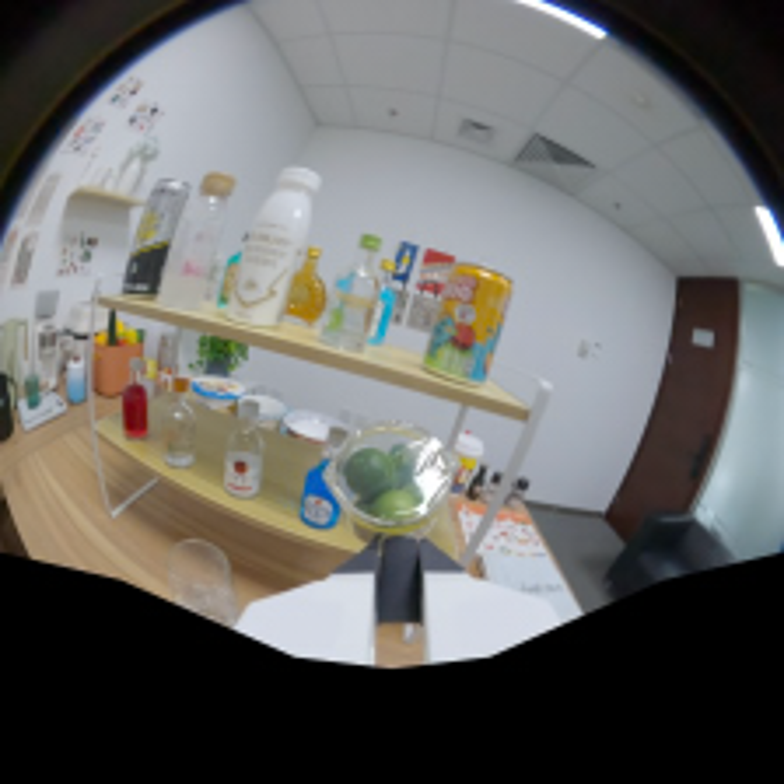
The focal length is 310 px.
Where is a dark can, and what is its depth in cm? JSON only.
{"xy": [159, 236], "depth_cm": 22.0}
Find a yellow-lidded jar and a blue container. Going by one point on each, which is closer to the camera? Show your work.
Yellow-lidded jar: at (463, 323), depth ≈ 21.9 cm
Blue container: at (320, 495), depth ≈ 25.7 cm
Comparison: 21.9 < 25.7
Closer to the camera: yellow-lidded jar
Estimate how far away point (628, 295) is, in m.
1.876
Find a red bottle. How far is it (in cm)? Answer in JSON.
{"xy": [134, 407], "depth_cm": 26.0}
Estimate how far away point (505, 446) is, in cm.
217.4
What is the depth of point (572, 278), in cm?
188.0
